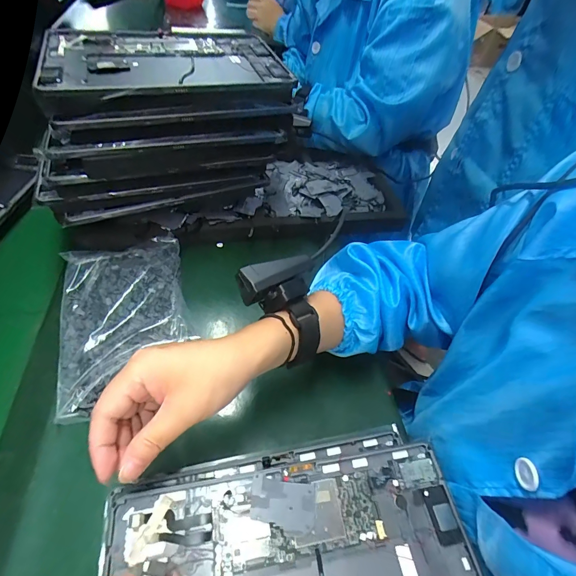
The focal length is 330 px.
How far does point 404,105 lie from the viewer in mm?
532

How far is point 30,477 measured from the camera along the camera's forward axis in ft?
0.97

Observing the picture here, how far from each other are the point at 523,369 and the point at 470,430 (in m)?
0.07

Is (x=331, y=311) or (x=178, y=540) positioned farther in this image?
(x=331, y=311)

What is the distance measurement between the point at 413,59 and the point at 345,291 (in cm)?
41.3

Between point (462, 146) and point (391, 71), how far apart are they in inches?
6.29

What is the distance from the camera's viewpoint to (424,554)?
243mm

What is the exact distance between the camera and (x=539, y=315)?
22.5 cm

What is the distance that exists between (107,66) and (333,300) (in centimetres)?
33.4

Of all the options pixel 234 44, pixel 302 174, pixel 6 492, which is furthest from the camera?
pixel 302 174

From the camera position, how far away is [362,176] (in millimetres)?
595

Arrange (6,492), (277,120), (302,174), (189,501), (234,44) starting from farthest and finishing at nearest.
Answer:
(302,174), (234,44), (277,120), (6,492), (189,501)

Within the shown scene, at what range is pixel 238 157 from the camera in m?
0.39

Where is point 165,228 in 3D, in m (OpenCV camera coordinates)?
(-0.169, -0.082, 0.460)

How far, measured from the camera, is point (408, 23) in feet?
1.58

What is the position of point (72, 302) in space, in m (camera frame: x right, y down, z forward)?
(-0.253, 0.018, 0.392)

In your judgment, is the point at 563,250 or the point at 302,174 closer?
the point at 563,250

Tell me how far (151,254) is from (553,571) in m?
0.47

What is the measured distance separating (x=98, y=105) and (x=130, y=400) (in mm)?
272

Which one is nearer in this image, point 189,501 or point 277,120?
point 189,501

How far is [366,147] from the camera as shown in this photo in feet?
1.92

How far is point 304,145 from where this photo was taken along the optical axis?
0.63 metres

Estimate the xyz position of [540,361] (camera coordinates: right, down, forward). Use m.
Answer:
(0.167, 0.049, 0.221)
